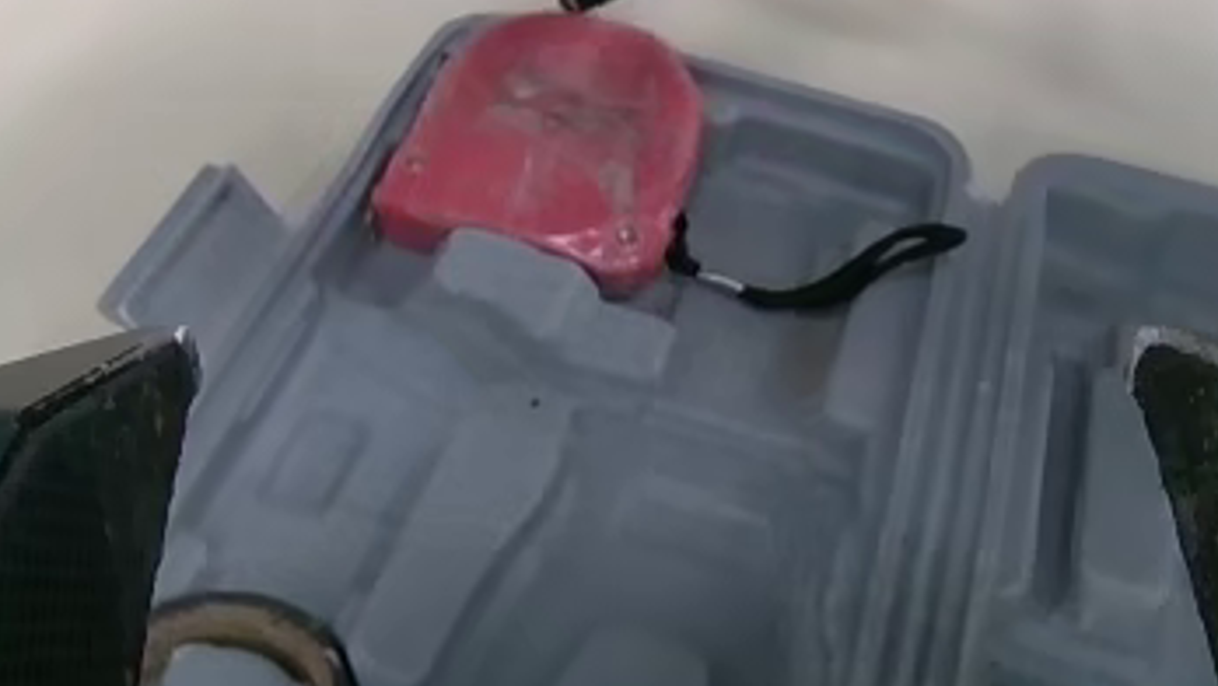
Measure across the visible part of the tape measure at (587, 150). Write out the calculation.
Real size ≈ 5.9 cm
Endpoints: (419, 113), (696, 175)
Size in the image = sqrt((696 - 419)^2 + (175 - 113)^2) = 284 px
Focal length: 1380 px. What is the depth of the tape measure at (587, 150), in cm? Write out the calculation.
Depth = focal length * real size / size in the image = 1380 * 5.9 / 284 = 28.7 cm
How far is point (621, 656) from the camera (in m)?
0.217
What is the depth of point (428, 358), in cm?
25.6
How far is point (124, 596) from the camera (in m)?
0.086
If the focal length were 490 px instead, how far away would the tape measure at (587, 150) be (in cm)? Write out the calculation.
Depth = focal length * real size / size in the image = 490 * 5.9 / 284 = 10.2 cm
